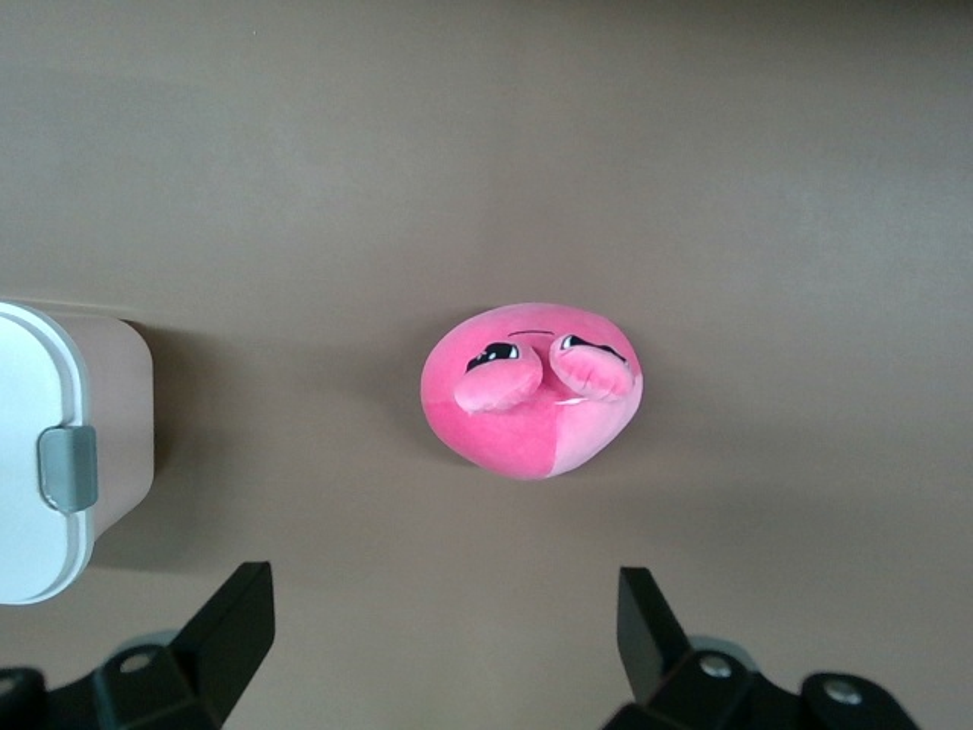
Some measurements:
A mislabeled point sits on the toy although it was supposed to mark the lid. Is the mistake an offset to the right or left? -> right
To keep clear of the toy, should the operator jog the gripper to the left or right, as seen in the camera image? -> left
Swiping the lid toward the gripper: right or left, from the camera's view? -> right
